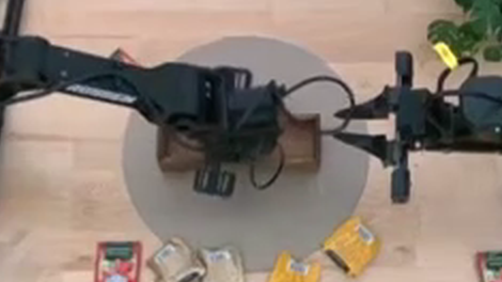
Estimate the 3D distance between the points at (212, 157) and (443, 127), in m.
0.331
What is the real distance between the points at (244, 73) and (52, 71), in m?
0.327
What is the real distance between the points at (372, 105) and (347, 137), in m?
0.049
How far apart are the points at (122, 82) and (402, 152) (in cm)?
33.3
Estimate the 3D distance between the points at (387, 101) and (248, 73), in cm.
23.5
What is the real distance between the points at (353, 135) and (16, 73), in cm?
38.5
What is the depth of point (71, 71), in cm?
72.0
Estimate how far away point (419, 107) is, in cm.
73.8
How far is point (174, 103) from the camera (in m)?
0.777
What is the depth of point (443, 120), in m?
0.784
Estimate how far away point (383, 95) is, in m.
0.805
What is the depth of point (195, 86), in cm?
80.1
